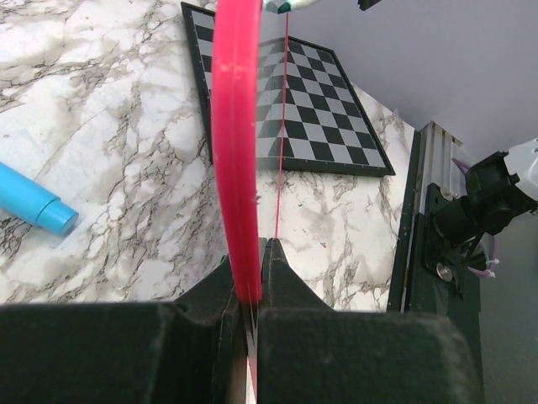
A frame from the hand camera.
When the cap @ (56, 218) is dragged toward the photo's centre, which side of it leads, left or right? Right.
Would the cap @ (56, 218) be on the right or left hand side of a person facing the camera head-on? Right.
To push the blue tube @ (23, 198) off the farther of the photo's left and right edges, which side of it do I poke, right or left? Left.
